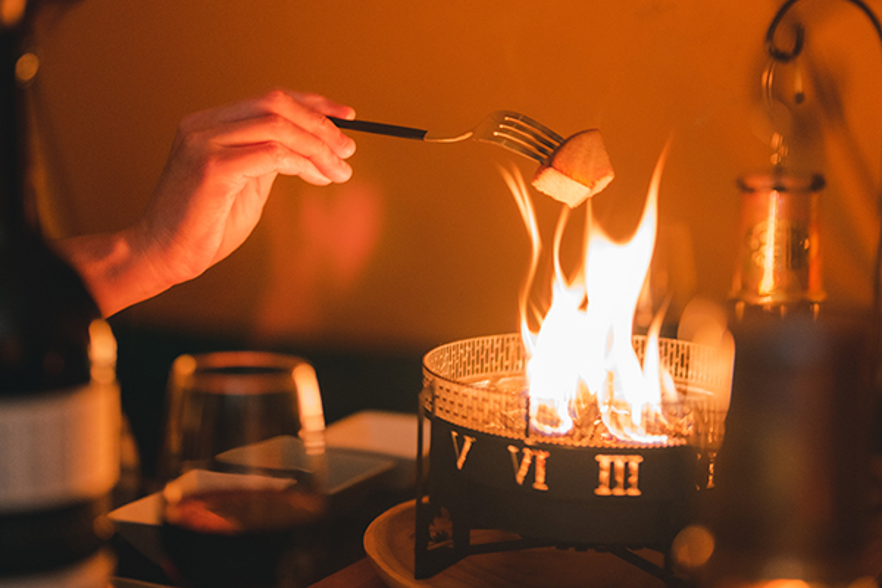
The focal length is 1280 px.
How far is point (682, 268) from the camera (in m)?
1.199
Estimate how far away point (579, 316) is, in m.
0.828
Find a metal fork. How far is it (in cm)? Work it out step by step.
Location: (485, 131)
Edge pixels: (330, 116), (562, 137)
Size in the image = √((562 - 330)² + (137 - 116)²) = 233 px
Actual size ≈ 15.5 cm
Distance from the camera = focal length · actual size / size in the image = 1280 · 15.5 / 233 = 85.2 cm
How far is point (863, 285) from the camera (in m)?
1.130
